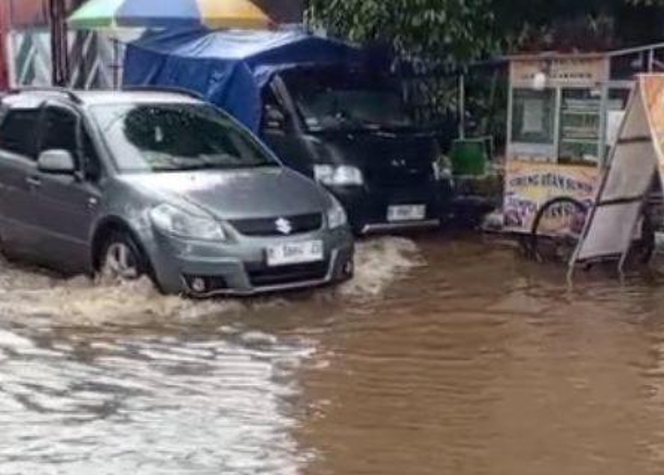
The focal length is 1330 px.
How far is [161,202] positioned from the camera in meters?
9.13

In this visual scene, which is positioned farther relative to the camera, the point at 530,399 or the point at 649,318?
the point at 649,318

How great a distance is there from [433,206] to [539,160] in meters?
1.25

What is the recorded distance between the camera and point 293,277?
9.25m

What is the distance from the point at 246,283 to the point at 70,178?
70.6 inches

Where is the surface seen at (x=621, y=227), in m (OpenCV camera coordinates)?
(2.26, -0.07, 10.49)

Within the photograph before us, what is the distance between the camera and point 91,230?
9.67m

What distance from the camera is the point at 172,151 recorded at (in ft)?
32.8

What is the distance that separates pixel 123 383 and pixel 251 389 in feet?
2.37

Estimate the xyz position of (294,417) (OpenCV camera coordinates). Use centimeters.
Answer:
(-19, 90, 660)

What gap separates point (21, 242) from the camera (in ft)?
35.3

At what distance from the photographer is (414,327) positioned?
8674 millimetres

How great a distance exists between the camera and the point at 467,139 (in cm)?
1334

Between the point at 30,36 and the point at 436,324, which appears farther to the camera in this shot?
the point at 30,36

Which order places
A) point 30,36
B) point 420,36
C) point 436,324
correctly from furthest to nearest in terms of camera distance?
point 30,36 → point 420,36 → point 436,324

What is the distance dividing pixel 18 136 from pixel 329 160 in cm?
272

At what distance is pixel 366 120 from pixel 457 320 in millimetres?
4032

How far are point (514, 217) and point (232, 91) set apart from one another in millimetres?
3012

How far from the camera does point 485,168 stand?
13.8m

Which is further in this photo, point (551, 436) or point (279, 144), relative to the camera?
point (279, 144)

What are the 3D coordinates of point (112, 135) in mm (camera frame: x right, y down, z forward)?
(-1644, -766, 9947)

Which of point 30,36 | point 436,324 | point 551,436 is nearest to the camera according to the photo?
point 551,436

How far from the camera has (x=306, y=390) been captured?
7102 mm
